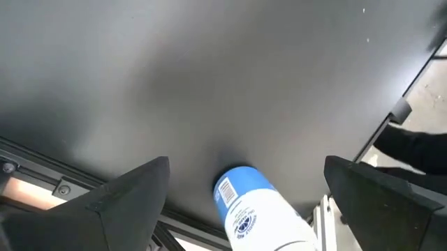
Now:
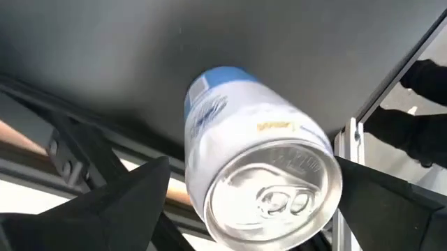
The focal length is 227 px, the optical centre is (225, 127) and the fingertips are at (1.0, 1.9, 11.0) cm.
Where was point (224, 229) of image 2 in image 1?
out of view
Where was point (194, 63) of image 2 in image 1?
[217, 163]
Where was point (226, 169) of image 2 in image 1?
out of view
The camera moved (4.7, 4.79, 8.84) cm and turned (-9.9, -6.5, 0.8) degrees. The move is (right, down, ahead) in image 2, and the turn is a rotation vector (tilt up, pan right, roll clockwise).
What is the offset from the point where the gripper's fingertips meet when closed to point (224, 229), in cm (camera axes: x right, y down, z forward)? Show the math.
Match in image 1: out of view, so can't triangulate
Depth by eye ≈ 9.1 cm
Right of the camera = (x - centre x) * depth / focal length = (224 - 225) * 9.1 / 227 = 0.0 cm
Down from the camera = (y - centre y) * depth / focal length = (229 - 127) * 9.1 / 227 = 4.1 cm
Offset = (right, down, depth) - fingertips = (0.0, 4.1, 9.1) - (1.0, 1.9, 11.0) = (-1.0, 2.2, -1.9) cm
Between the fingers? maybe
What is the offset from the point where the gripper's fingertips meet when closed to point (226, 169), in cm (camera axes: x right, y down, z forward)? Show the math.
Match in image 1: out of view, so can't triangulate
Depth by eye ≈ 7.9 cm
Right of the camera = (x - centre x) * depth / focal length = (226 - 225) * 7.9 / 227 = 0.0 cm
Down from the camera = (y - centre y) * depth / focal length = (169 - 127) * 7.9 / 227 = 1.5 cm
Offset = (right, down, depth) - fingertips = (0.0, 1.5, 7.9) - (1.0, 1.9, 11.0) = (-1.0, -0.4, -3.1) cm
Between the fingers? maybe
